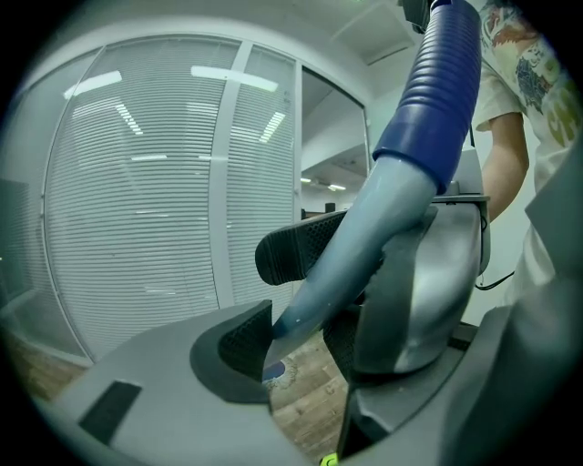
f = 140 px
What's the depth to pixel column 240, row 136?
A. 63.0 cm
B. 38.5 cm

A.

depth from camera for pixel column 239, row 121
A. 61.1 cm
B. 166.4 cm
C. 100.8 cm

A.

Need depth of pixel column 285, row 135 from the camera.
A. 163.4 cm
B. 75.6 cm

B.

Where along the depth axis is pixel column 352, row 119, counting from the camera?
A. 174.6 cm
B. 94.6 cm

A.

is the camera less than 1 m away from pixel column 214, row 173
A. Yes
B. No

A.

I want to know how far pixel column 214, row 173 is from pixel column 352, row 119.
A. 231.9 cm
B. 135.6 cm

A.

